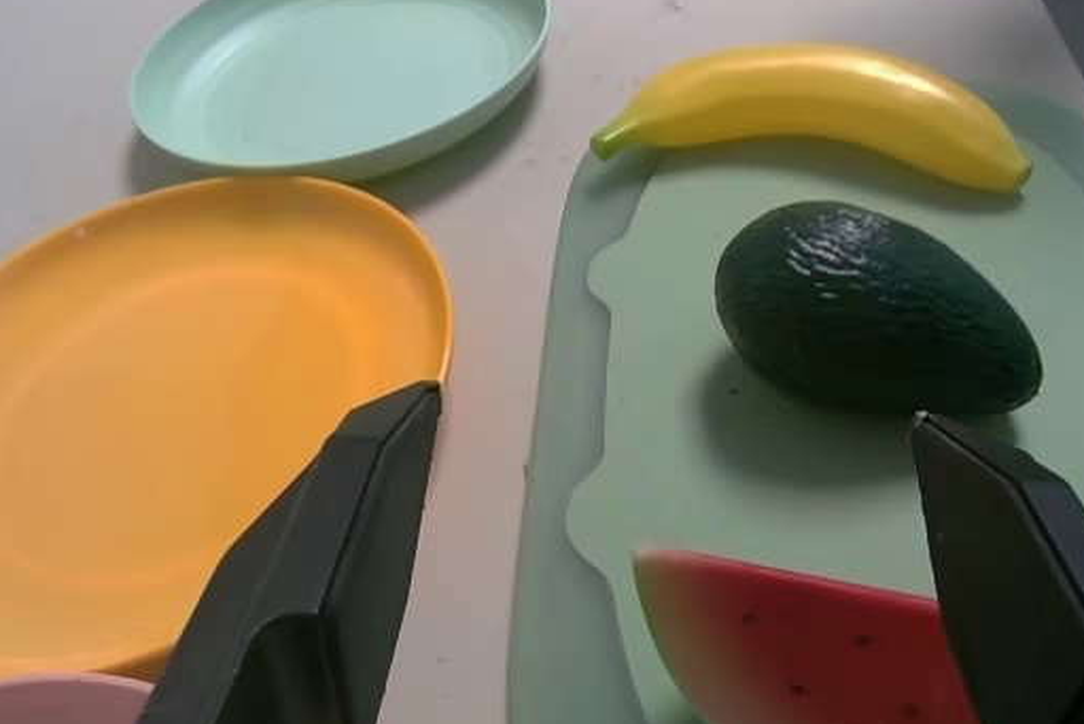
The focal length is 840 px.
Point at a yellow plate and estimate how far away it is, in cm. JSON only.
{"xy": [136, 378], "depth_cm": 30.3}
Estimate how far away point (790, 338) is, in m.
0.235
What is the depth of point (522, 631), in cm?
23.3
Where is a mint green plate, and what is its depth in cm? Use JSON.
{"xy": [344, 62], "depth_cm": 42.1}
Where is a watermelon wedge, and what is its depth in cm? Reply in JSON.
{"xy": [826, 678], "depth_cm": 15.5}
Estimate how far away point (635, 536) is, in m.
0.244
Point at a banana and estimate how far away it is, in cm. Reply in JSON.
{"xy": [830, 92], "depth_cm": 32.2}
